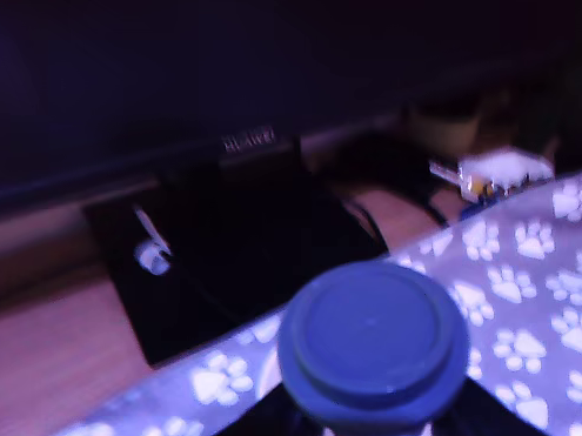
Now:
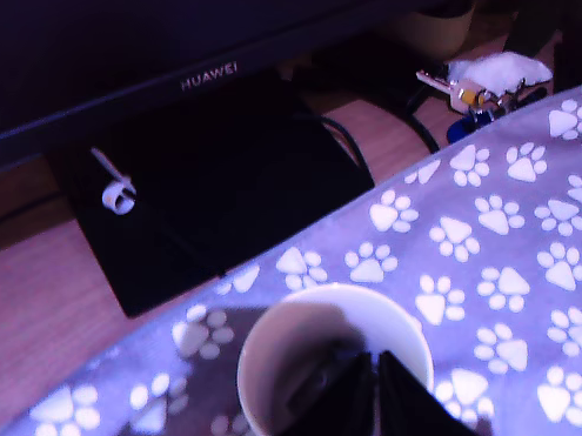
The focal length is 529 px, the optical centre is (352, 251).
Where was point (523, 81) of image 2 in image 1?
[527, 177]
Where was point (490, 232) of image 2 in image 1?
[504, 300]
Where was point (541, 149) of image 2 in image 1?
[548, 230]
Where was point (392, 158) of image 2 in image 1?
[407, 233]
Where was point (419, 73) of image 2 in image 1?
[431, 166]
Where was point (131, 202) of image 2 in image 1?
[166, 265]
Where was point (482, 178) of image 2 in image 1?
[494, 254]
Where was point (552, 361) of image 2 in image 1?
[573, 419]
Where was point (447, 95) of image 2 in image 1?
[458, 187]
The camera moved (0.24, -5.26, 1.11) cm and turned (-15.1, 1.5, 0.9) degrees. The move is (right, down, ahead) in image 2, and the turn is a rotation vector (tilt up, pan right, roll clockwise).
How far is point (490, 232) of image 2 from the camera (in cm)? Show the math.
Match in image 1: (504, 300)
Lens distortion: small
With the camera's turn undone = (504, 300) rotated by (15.1, -1.5, -0.9) degrees = (490, 157)
Disparity in y = 157 - 232 = -75 px
Pixels from centre = 157 - 251 = -94 px
Depth = (focal length * move down - pixels from centre * move ahead) / disparity = (529 * (-5.26) - (-94) * 1.11) / (-75) = (-2782.54 - (-104.34)) / (-75) = -2678.2 / (-75) = 35.7 cm
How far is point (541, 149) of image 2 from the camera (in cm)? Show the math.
Match in image 1: (548, 230)
Lens distortion: small
With the camera's turn undone = (548, 230) rotated by (15.1, -1.5, -0.9) degrees = (540, 83)
Disparity in y = 83 - 149 = -66 px
Pixels from centre = 83 - 251 = -168 px
Depth = (focal length * move down - pixels from centre * move ahead) / disparity = (529 * (-5.26) - (-168) * 1.11) / (-66) = (-2782.54 - (-186.48)) / (-66) = -2596.06 / (-66) = 39.3 cm
